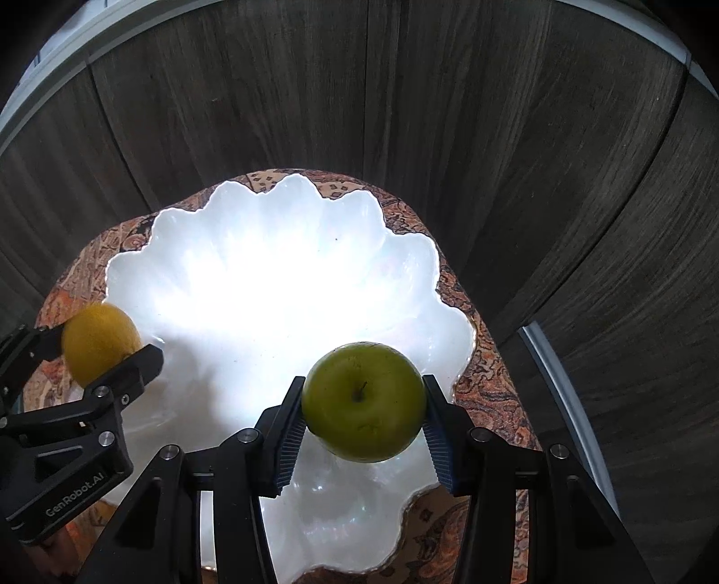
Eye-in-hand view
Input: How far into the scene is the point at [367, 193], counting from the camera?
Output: Around 19.0 centimetres
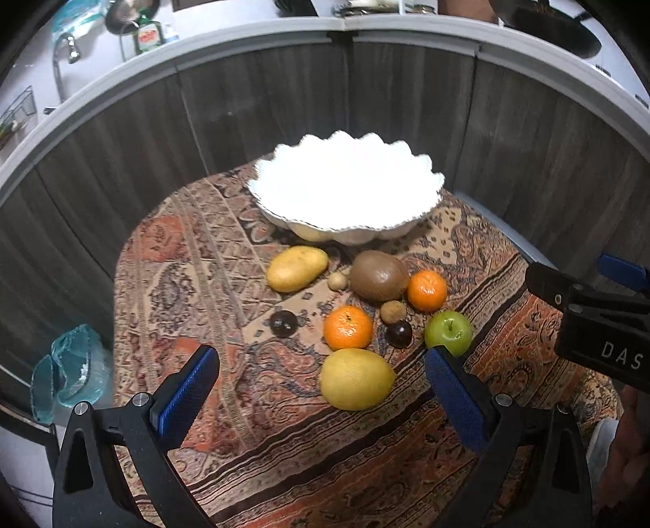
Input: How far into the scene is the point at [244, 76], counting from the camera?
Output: Around 42.1 centimetres
